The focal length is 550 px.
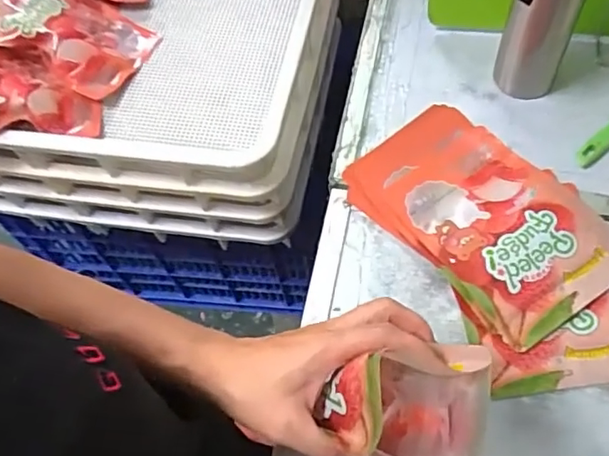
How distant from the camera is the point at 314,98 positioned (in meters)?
0.843

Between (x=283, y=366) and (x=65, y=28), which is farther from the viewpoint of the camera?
(x=65, y=28)

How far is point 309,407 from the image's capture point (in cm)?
35.5

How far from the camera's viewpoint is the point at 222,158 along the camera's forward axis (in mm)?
646

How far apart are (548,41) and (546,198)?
7.58 inches

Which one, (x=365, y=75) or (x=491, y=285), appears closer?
(x=491, y=285)

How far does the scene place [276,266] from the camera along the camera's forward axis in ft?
3.375

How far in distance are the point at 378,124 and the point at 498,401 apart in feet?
1.138

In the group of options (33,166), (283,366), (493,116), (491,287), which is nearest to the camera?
(283,366)

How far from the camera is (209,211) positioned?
76.3 cm

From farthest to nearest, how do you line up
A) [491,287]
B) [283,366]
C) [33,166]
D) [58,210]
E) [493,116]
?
[58,210]
[33,166]
[493,116]
[491,287]
[283,366]

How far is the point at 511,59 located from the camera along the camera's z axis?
642mm

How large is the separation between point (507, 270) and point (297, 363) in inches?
10.37

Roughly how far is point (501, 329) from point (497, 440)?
9.9 centimetres

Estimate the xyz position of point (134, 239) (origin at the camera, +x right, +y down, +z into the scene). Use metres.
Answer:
(-0.303, 0.021, 1.038)

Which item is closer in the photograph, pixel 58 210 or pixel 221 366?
pixel 221 366

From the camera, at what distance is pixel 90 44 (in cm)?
76.7

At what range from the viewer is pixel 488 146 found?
0.607 meters

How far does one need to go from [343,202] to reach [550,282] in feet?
0.769

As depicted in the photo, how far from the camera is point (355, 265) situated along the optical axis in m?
0.577

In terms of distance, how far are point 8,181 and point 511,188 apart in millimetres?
656

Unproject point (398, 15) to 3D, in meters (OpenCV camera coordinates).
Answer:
(0.129, -0.289, 0.741)

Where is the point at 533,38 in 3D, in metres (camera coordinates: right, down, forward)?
(0.264, -0.218, 0.609)
